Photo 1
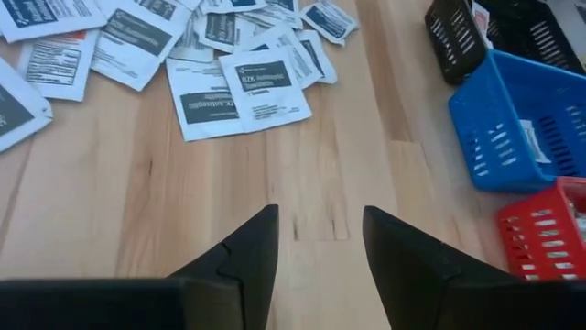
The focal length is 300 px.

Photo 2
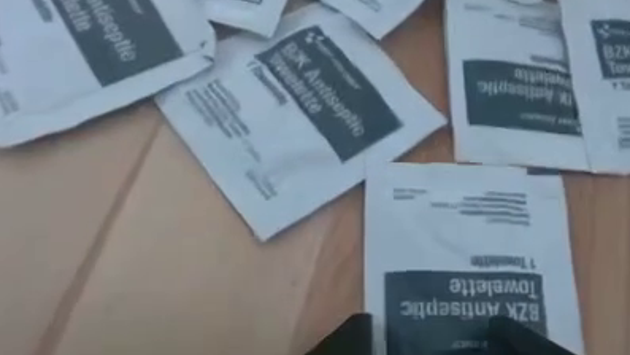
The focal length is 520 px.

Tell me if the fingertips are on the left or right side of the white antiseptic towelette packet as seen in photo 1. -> Right.
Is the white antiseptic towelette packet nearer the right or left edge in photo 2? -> Right.
